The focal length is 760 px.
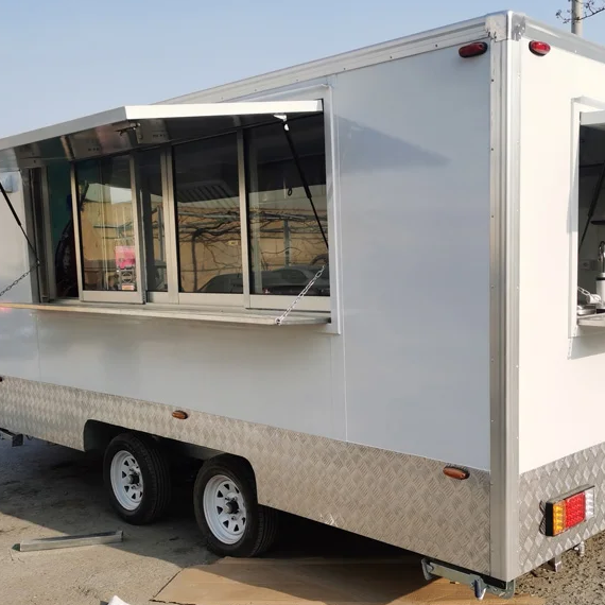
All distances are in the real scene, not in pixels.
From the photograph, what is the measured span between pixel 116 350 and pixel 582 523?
3076 mm

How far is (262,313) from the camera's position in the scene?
407 cm

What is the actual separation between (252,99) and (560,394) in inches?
86.5

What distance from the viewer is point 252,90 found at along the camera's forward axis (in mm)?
4099

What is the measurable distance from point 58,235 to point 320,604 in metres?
3.38

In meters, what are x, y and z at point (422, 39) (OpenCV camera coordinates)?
(0.51, -1.10, 3.21)

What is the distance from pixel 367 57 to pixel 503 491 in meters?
1.98

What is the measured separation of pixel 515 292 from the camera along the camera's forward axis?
301 cm

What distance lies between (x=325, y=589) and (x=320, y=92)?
2488mm

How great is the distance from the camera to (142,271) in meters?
4.97

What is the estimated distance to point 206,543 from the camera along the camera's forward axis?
472 cm

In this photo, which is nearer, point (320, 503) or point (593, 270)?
point (320, 503)

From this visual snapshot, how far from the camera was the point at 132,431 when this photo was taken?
5.21 m

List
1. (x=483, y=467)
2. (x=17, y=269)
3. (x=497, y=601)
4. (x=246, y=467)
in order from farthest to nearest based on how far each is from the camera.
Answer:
(x=17, y=269)
(x=246, y=467)
(x=497, y=601)
(x=483, y=467)

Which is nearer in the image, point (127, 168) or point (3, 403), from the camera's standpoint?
point (127, 168)

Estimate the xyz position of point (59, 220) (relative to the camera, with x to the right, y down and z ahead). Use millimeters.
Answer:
(-1777, -602, 5710)

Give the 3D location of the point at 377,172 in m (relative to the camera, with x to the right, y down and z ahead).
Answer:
(0.34, -0.58, 3.44)

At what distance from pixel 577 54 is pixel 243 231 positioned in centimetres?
191

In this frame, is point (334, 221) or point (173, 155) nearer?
point (334, 221)

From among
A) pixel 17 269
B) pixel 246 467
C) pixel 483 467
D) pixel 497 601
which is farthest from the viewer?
pixel 17 269

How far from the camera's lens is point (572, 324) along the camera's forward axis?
331 centimetres

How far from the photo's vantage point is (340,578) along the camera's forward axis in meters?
4.01

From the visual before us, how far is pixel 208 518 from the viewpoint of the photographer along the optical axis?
15.0 feet
